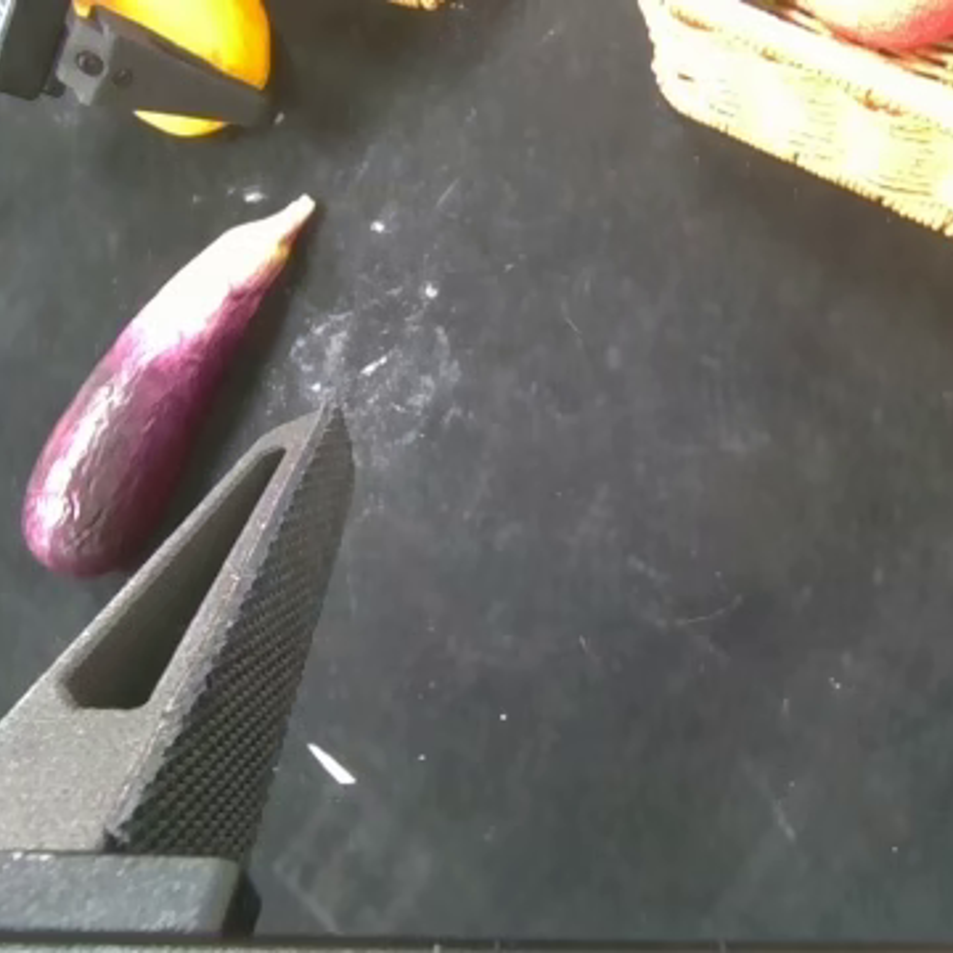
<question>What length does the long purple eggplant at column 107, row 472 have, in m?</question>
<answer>0.145 metres</answer>
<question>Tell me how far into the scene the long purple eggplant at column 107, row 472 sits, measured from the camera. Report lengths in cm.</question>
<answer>32.0 centimetres</answer>
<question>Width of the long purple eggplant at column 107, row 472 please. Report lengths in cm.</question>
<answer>3.9 centimetres</answer>
